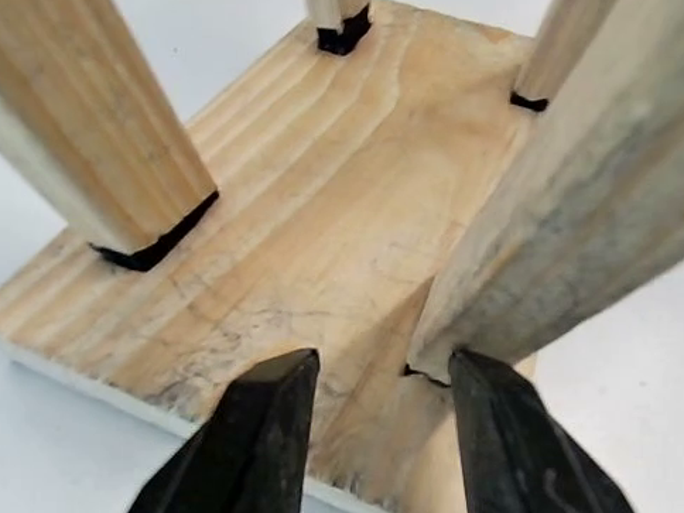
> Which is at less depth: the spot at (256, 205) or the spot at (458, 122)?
the spot at (256, 205)
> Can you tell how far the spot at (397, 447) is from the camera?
approximately 99 mm
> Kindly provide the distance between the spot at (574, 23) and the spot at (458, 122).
approximately 52 mm
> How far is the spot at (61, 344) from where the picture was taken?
approximately 123 mm
